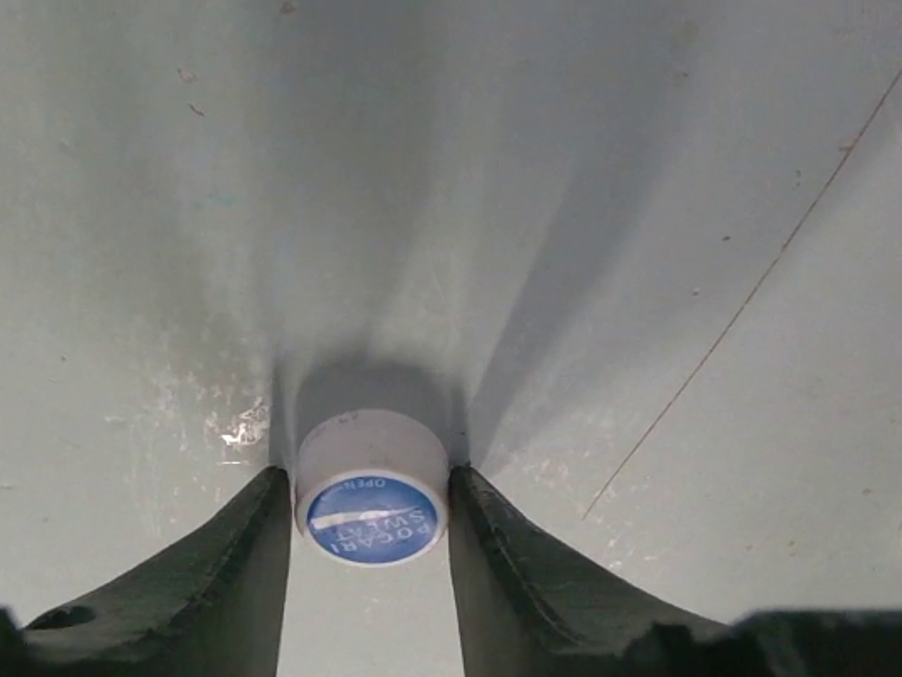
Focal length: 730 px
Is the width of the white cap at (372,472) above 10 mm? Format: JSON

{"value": true}

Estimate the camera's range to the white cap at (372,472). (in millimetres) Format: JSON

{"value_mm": 125}

